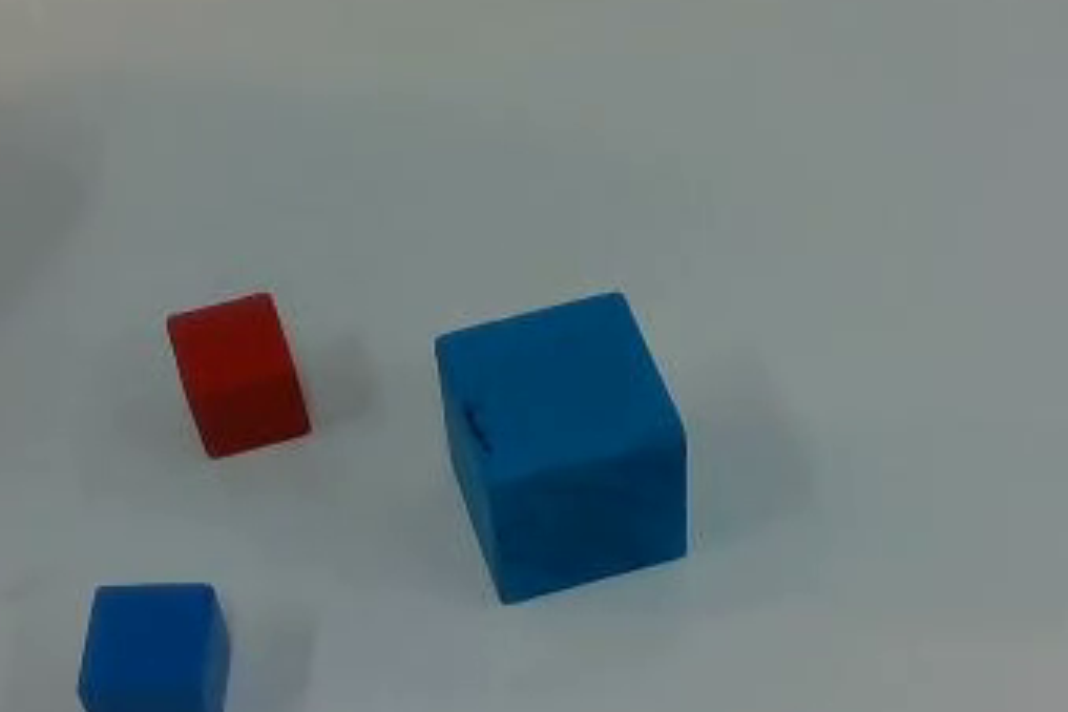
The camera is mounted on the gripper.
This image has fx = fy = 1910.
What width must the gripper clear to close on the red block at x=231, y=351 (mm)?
27 mm
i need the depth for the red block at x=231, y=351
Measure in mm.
497 mm
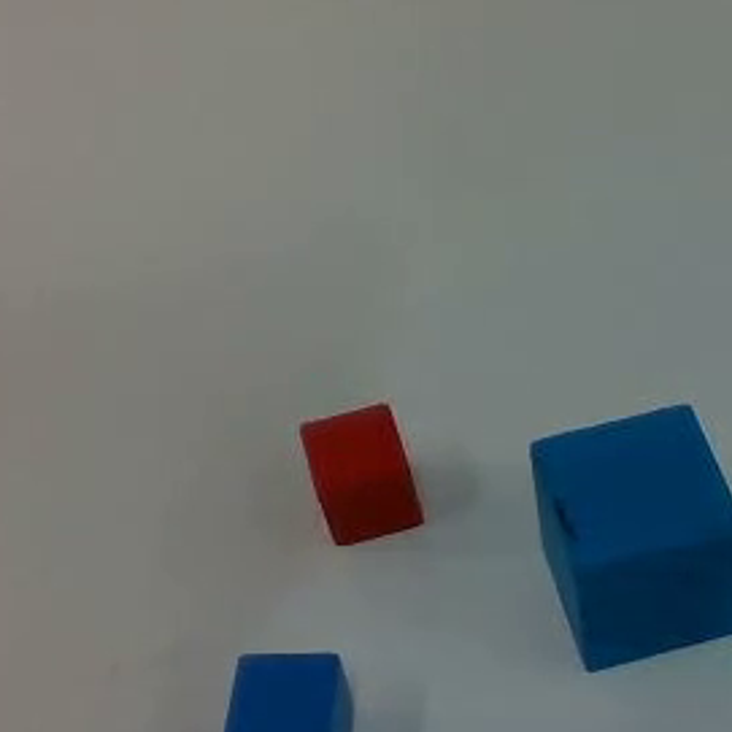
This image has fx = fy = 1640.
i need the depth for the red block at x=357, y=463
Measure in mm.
495 mm
